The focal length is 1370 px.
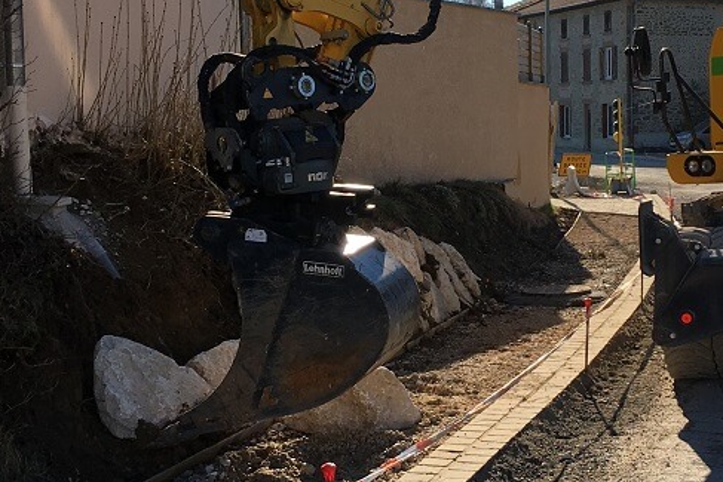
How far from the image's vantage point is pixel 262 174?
5.83 meters

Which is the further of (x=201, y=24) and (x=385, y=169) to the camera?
(x=385, y=169)

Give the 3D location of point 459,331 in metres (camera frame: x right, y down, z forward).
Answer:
(0.79, 0.73, 11.07)

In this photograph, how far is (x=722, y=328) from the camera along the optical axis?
8.17 metres

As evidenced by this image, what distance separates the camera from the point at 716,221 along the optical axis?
961 cm

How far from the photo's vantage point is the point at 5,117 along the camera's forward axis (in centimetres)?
719

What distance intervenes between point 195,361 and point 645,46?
4.20m

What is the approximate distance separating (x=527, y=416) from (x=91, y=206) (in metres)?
2.67

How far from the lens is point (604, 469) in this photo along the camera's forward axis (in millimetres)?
6776

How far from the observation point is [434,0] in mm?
6756

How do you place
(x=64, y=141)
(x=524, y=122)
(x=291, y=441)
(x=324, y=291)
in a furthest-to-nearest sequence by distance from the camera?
(x=524, y=122) → (x=64, y=141) → (x=291, y=441) → (x=324, y=291)

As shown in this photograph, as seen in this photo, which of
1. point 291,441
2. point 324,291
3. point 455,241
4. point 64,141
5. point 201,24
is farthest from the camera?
point 455,241

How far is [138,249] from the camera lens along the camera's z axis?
25.2ft

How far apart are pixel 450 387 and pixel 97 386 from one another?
270 centimetres

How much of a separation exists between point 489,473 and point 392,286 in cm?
112

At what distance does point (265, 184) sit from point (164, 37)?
462 centimetres

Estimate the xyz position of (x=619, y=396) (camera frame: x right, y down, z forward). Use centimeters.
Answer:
(163, 98, 856)

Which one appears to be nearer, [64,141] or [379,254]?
[379,254]

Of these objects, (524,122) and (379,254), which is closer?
(379,254)

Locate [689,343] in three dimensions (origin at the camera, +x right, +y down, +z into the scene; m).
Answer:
(2.05, 0.64, 8.42)

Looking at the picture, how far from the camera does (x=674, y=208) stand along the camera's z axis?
10792 mm

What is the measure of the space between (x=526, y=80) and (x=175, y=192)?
14107mm

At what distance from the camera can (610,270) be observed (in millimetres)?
15845
